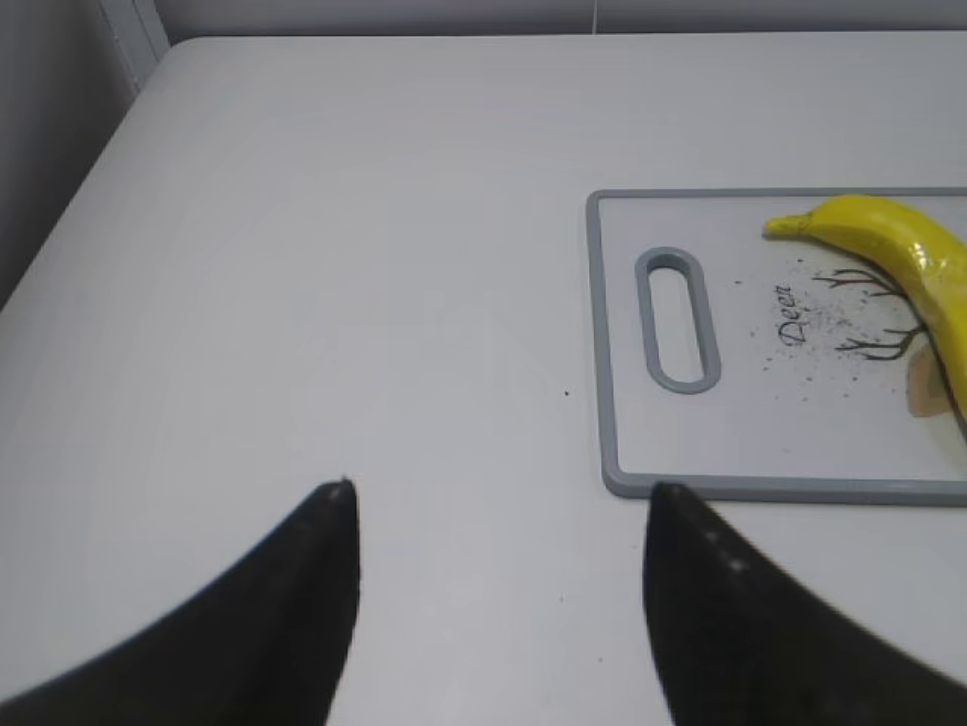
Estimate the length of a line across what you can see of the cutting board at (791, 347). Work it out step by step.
Physical size ≈ 18.1 cm
Endpoints: (595, 349), (929, 347)
Size in the image = sqrt((929 - 595)^2 + (349 - 347)^2) = 334 px
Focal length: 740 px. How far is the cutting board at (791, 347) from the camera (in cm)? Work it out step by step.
Distance = focal length * physical size / size in the image = 740 * 18.1 / 334 = 40.1 cm
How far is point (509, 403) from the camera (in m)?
0.407
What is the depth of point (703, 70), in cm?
60.3
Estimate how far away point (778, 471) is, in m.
0.369
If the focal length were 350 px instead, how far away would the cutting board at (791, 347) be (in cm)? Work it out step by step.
Distance = focal length * physical size / size in the image = 350 * 18.1 / 334 = 19.0 cm
